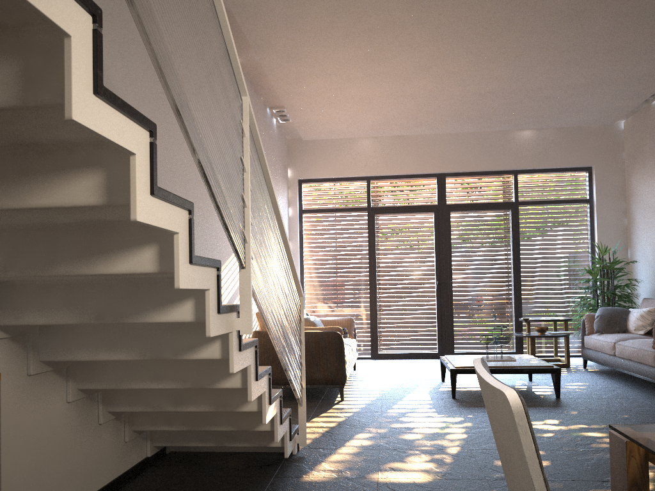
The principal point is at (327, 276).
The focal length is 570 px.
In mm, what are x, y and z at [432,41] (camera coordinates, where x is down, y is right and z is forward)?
(-2227, 998, 5370)

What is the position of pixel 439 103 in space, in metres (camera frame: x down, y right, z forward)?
(-2.18, 1.41, 7.13)

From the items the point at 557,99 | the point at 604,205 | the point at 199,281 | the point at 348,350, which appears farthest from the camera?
the point at 604,205

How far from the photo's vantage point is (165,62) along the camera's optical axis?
151cm

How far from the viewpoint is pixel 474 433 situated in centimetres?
419

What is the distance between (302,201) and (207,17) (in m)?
7.25

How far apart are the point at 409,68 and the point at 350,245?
141 inches

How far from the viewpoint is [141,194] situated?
1.46 metres

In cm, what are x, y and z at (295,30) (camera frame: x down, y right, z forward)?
(-221, -29, 507)

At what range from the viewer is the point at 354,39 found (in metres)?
5.28

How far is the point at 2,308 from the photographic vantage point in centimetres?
215

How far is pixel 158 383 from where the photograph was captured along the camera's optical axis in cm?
268

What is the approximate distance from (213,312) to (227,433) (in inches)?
68.0

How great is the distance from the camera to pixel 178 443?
3569mm

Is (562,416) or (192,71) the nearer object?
(192,71)

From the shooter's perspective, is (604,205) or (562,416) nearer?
(562,416)

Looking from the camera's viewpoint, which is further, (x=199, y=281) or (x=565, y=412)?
(x=565, y=412)

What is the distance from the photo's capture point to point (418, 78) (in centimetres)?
630

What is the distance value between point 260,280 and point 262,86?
4.80 metres

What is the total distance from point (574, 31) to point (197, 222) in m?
3.84

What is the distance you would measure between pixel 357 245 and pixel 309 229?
81 cm

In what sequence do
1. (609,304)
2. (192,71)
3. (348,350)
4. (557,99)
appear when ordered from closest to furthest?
(192,71) → (348,350) → (557,99) → (609,304)

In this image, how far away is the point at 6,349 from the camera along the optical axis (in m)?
2.27
